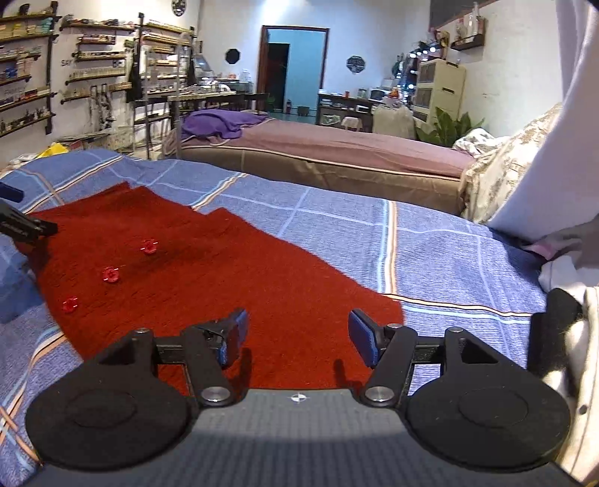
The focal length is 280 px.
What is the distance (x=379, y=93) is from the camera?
412.2 cm

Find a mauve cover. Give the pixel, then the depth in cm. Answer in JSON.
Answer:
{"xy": [337, 142], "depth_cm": 97.9}

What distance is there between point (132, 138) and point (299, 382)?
3.943m

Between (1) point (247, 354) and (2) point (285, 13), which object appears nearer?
(1) point (247, 354)

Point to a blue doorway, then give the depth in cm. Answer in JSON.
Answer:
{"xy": [296, 67], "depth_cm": 435.8}

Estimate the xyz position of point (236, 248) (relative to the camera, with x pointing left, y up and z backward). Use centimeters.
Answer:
(7.4, -0.2, -30.8)

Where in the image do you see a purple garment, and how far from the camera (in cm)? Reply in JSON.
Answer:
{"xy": [221, 122], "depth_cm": 94.8}

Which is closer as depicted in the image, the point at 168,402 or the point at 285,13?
the point at 168,402

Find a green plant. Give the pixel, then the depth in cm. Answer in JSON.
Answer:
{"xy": [449, 127], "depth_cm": 172.7}

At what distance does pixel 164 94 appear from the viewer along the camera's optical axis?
332.4cm

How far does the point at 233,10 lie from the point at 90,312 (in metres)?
5.668

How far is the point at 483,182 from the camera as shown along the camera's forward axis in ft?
2.552

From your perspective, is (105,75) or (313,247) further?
(105,75)

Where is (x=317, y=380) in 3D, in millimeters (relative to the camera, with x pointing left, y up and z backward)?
(-10, -94, -179)

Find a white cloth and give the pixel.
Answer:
(543, 150)

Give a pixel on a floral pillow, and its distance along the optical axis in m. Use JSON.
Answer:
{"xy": [505, 169], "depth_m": 0.681}

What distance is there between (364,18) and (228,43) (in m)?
2.483

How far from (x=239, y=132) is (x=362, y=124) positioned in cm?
402.6

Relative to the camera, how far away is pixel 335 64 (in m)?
4.156

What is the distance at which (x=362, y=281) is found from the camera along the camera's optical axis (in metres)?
0.313

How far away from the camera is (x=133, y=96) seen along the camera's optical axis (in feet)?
9.564

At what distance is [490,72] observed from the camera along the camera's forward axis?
4.616ft

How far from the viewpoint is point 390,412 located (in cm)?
5.1
